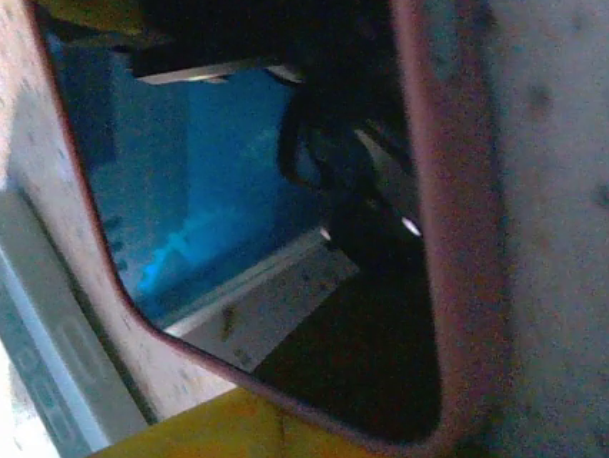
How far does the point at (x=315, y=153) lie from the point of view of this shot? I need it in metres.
0.067
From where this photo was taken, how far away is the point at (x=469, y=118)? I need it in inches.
2.1
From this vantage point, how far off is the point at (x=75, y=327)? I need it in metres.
0.144
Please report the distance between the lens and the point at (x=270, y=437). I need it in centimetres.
7.1
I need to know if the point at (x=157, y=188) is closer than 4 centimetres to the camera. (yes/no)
no
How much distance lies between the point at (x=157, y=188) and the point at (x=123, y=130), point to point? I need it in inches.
0.4
